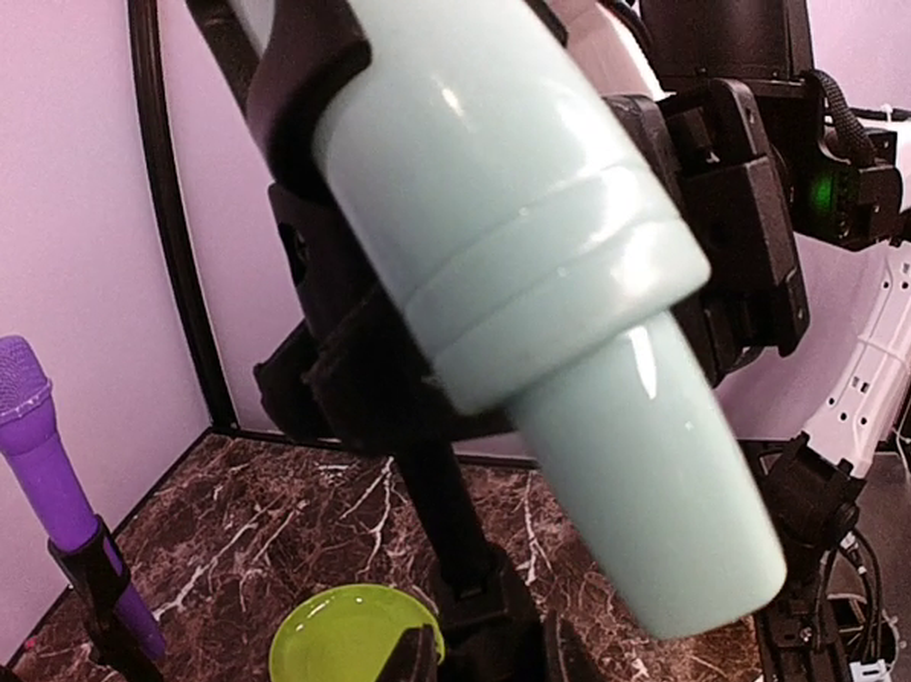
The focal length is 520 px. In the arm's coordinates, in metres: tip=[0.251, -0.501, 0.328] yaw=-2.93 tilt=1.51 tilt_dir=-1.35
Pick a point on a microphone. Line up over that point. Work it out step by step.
Microphone: at (32, 449)
Going straight down, the gripper lands at: (487, 645)
Offset right in the image: about -0.231 m
Offset up in the image: about 0.099 m
Image right, in the arm's axes = (cos(yaw), sin(yaw)) = (cos(-2.93), sin(-2.93)) = (-0.978, -0.210)
Image up, in the arm's axes = (-sin(yaw), cos(yaw)) = (0.210, -0.978)
Move = offset right * image right + offset up * image up = -0.231 * (-0.978, -0.210) + 0.099 * (0.210, -0.978) = (0.247, -0.048) m
New position = tip + move = (0.251, -0.501) + (0.247, -0.048) = (0.498, -0.549) m
Length of the move = sqrt(0.247^2 + (-0.048)^2) = 0.252 m
Lined up before moving (within 0.02 m)? 0.252 >= 0.02, so no
